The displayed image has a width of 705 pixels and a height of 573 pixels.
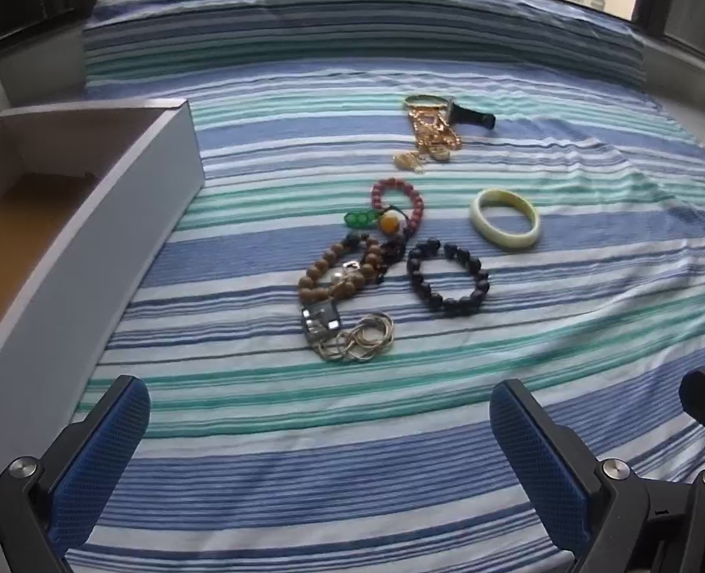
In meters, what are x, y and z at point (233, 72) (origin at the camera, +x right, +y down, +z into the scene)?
(-0.192, -0.355, 0.585)

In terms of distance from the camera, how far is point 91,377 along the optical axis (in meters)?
0.266

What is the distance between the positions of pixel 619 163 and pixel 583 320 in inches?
12.45

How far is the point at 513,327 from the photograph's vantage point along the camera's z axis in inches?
12.61

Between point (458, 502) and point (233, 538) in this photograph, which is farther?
point (458, 502)

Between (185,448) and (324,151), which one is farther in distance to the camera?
(324,151)

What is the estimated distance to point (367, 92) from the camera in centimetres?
54.8

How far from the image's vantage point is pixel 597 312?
0.329 metres

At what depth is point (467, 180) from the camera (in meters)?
0.432

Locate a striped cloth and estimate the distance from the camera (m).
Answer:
[387,462], 0.251 m

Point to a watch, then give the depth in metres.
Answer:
[473,118], 0.482 metres

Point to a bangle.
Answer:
(506, 218)

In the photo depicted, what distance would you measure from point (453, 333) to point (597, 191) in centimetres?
31.0

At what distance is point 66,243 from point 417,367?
0.266 m

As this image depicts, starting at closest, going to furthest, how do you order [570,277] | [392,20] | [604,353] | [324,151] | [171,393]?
1. [171,393]
2. [604,353]
3. [570,277]
4. [324,151]
5. [392,20]

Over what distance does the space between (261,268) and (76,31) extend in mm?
648

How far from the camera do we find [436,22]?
0.614m

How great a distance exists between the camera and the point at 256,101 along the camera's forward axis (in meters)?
0.521

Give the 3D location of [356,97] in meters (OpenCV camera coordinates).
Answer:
(0.010, -0.269, 0.536)

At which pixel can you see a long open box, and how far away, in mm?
(12, 250), 333 mm

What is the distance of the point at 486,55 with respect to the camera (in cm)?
66.1
